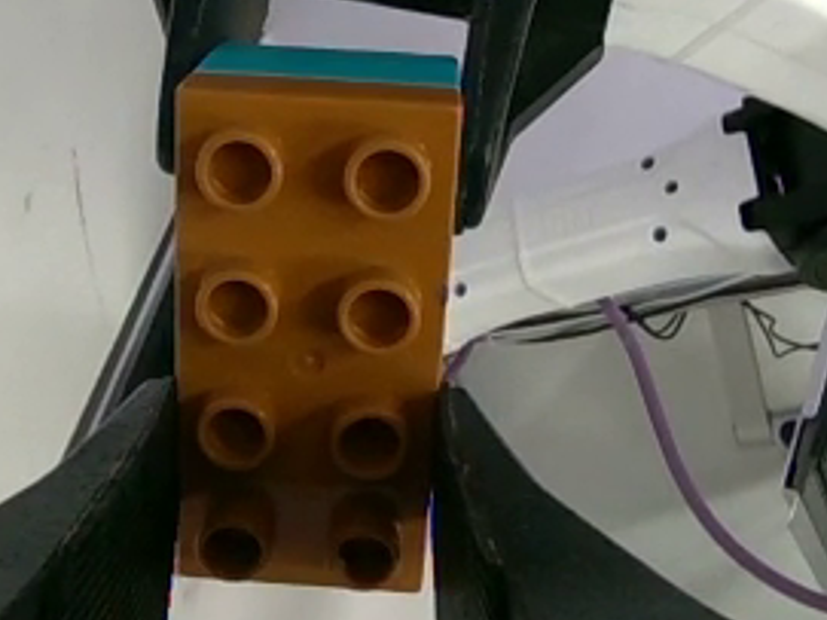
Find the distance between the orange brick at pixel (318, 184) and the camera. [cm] about 12.6 cm
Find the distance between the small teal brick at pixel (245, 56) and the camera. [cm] about 13.8 cm
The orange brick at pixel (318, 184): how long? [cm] about 5.8 cm
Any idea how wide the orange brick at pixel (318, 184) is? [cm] about 2.8 cm
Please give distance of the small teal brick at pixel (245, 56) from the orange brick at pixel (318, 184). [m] about 0.022 m
